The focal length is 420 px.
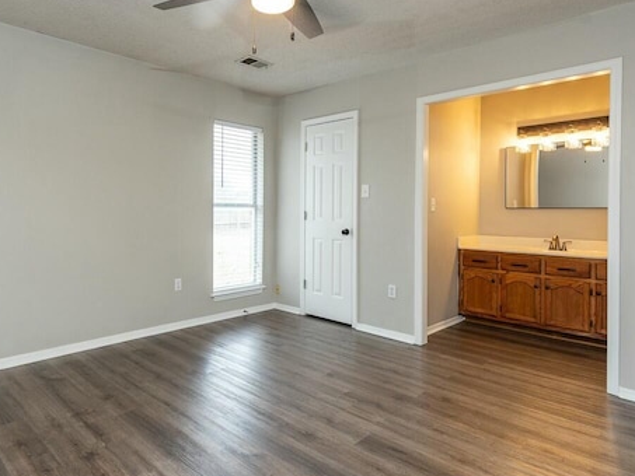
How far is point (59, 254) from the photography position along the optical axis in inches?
129

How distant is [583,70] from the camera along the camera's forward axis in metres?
3.11

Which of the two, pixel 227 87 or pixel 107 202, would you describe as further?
pixel 227 87

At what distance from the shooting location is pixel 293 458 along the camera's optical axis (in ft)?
7.07

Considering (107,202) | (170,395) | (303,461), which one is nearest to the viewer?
(303,461)

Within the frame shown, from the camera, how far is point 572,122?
465cm

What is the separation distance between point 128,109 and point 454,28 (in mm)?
2821

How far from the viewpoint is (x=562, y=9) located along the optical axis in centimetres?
295

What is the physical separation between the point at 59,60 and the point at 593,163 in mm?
5118

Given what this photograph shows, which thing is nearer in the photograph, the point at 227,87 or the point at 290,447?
the point at 290,447

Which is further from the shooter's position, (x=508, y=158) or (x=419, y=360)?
(x=508, y=158)

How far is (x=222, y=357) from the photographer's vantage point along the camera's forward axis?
346 centimetres

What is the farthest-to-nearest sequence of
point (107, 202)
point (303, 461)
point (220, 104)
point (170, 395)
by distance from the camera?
point (220, 104), point (107, 202), point (170, 395), point (303, 461)

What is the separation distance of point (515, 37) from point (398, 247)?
197 cm

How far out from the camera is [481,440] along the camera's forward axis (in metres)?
2.44

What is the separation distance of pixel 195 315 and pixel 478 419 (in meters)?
2.79

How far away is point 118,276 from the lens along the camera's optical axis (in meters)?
3.69

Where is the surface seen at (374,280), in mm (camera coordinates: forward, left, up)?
(4339, -551, -417)

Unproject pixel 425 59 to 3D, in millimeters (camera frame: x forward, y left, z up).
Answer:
(3847, -955, 1616)

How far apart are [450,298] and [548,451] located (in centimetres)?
247

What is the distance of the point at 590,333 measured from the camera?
419 cm

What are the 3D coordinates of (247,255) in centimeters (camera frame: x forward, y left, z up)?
(494, 84, -20)

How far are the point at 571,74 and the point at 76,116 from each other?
3820mm
